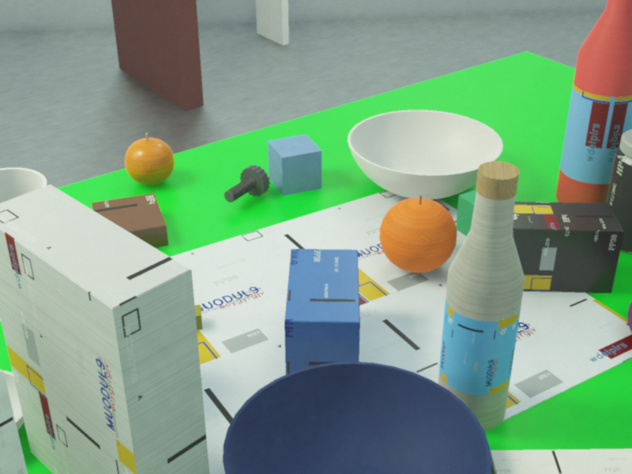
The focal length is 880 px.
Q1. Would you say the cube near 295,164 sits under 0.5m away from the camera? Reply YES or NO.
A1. NO

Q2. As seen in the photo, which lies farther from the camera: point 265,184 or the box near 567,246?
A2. point 265,184

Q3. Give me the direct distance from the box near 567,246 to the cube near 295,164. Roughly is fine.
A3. 0.36m

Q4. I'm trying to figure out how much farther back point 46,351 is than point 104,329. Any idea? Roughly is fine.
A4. 0.08m

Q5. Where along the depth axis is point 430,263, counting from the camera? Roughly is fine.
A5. 0.92m

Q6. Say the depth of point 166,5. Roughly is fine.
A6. 2.93m

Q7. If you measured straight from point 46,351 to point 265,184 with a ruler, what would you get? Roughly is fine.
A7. 0.51m

